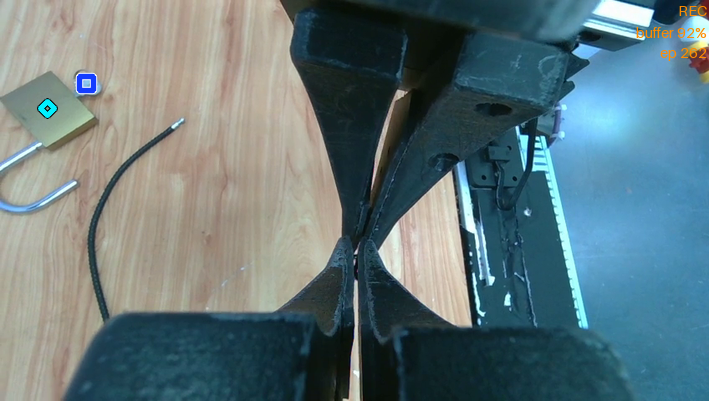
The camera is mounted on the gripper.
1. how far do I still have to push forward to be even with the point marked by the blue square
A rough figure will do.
24 cm
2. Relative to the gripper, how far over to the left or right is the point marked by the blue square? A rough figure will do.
left 27 cm
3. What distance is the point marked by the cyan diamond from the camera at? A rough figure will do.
34 cm
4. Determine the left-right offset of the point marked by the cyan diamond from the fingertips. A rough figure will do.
left 30 cm
